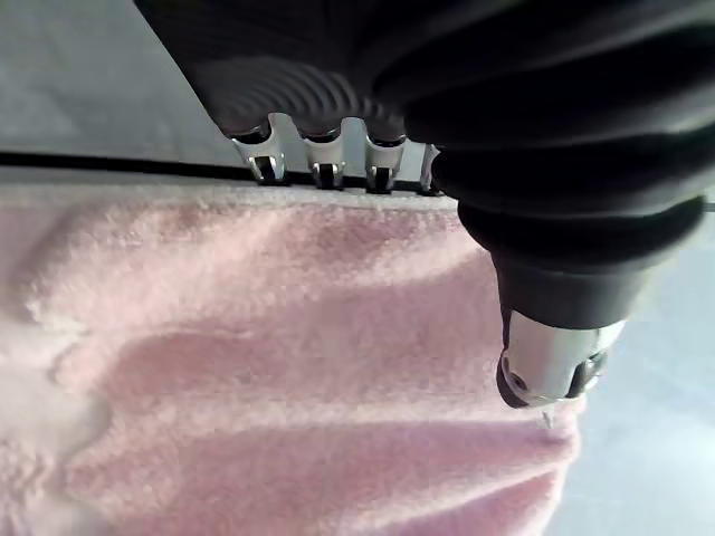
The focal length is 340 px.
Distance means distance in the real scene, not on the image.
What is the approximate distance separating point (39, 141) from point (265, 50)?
0.407ft

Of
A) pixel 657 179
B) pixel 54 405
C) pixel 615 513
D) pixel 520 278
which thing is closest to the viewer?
pixel 657 179

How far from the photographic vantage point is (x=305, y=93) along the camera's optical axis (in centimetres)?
7.4

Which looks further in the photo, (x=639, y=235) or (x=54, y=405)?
(x=54, y=405)

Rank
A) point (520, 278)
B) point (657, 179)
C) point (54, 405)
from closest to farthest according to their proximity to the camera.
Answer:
point (657, 179)
point (520, 278)
point (54, 405)

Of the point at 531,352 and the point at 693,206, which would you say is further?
the point at 531,352

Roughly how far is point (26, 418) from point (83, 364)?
0.042m

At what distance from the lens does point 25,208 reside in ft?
0.455

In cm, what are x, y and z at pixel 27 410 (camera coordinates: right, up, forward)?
(-16.8, -6.6, 16.4)

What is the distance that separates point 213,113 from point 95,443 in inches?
7.22

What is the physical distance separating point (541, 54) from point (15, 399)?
0.245m

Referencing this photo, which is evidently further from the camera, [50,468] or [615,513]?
[615,513]

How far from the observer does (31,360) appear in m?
0.158

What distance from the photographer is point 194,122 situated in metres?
0.130

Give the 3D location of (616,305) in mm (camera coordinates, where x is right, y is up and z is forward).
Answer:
(50, -6, 67)

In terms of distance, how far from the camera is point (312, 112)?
82 millimetres

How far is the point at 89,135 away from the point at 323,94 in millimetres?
113

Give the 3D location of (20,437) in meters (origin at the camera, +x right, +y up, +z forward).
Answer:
(-0.174, -0.080, 0.166)

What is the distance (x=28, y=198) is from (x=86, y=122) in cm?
4.2

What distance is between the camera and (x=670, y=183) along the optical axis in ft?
0.159

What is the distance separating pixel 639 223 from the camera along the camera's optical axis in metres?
0.054

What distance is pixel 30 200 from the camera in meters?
0.137

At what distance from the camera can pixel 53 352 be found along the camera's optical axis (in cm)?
16.0
